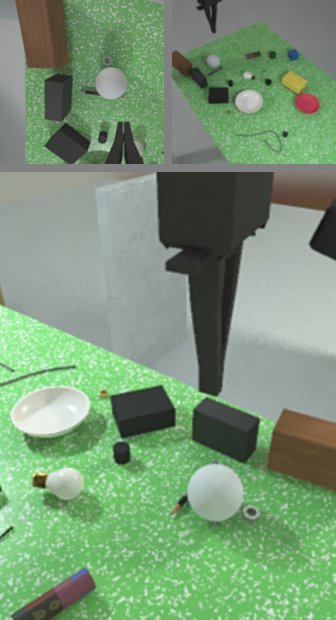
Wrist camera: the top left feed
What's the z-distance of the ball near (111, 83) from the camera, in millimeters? Looks like 235 millimeters.
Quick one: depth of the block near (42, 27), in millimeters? It's about 236 millimeters away.
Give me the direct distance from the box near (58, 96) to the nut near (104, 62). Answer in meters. I'd say 0.102 meters.
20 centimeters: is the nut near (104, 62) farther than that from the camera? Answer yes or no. Yes
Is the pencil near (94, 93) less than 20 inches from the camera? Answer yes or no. Yes
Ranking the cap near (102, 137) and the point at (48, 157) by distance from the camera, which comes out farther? the point at (48, 157)
